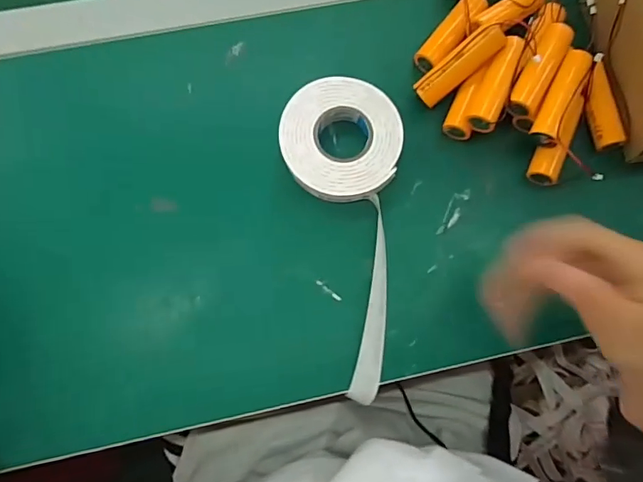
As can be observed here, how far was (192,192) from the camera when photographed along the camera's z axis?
436 mm

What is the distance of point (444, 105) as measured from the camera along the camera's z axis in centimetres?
35.0

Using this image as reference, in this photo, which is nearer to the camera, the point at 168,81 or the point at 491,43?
the point at 491,43

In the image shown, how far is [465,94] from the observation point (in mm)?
343

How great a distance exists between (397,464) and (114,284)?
10.69 inches

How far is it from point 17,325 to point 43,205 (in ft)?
0.317

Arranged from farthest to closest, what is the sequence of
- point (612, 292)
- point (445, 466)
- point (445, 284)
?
1. point (445, 284)
2. point (445, 466)
3. point (612, 292)

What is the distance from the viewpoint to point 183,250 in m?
0.432

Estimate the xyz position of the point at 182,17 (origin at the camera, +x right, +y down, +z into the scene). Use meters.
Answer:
(-0.114, -0.186, 0.395)

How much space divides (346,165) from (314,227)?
0.101m

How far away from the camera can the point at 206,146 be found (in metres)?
0.433

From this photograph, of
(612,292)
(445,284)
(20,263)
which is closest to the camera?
(612,292)

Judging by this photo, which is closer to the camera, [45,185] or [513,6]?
[513,6]

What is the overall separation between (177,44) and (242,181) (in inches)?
5.00

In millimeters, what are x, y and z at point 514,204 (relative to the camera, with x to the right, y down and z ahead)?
(149, -28, 346)

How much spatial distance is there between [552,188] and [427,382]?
0.301 meters

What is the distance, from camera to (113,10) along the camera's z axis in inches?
15.24

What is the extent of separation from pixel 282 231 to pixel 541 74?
0.248m

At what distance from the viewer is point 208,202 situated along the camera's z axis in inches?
17.22

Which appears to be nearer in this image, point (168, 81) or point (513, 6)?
point (513, 6)

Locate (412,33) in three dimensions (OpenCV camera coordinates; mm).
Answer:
(78, -174, 383)

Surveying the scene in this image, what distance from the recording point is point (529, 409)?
0.728 metres

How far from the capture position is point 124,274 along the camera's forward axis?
417 mm
